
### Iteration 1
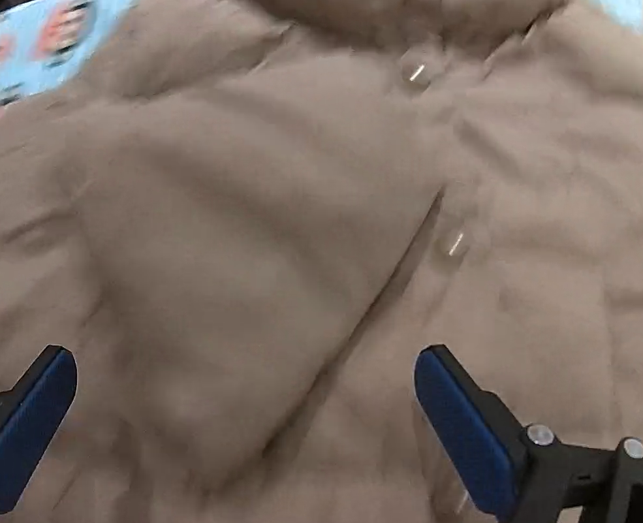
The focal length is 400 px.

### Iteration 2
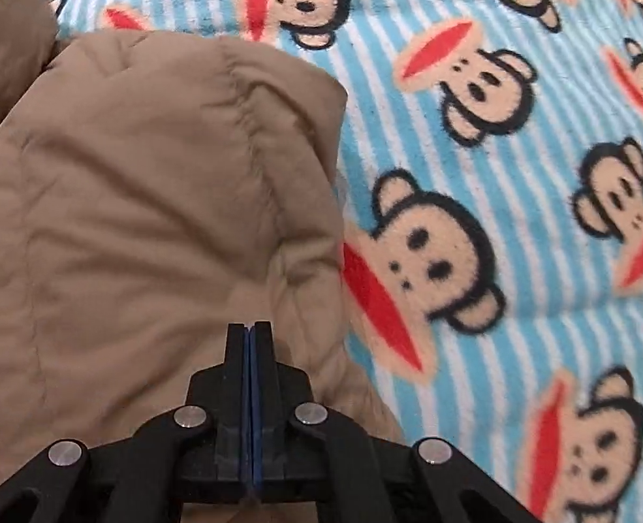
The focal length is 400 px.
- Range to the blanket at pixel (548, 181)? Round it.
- The picture puts the blanket at pixel (548, 181) at a depth of 16cm.
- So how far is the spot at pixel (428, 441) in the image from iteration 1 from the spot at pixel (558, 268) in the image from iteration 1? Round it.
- The distance separating the spot at pixel (428, 441) in the image from iteration 1 and the spot at pixel (558, 268) in the image from iteration 1 is roughly 8cm.
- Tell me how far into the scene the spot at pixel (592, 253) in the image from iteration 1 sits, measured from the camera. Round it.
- The distance from the camera to the spot at pixel (592, 253) in the image from iteration 1 is 13cm.
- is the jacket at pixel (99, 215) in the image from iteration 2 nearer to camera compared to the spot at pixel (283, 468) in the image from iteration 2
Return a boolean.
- False
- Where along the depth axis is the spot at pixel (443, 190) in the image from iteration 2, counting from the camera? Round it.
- The depth of the spot at pixel (443, 190) in the image from iteration 2 is 17cm.
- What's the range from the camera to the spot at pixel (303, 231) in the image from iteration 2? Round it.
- The z-distance from the camera to the spot at pixel (303, 231) in the image from iteration 2 is 13cm.
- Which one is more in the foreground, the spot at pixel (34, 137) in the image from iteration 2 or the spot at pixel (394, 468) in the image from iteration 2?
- Between the spot at pixel (34, 137) in the image from iteration 2 and the spot at pixel (394, 468) in the image from iteration 2, the lens is nearest to the spot at pixel (394, 468) in the image from iteration 2.
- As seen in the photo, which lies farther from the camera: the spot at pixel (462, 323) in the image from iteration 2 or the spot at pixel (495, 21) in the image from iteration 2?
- Out of the spot at pixel (462, 323) in the image from iteration 2 and the spot at pixel (495, 21) in the image from iteration 2, the one further from the camera is the spot at pixel (495, 21) in the image from iteration 2.
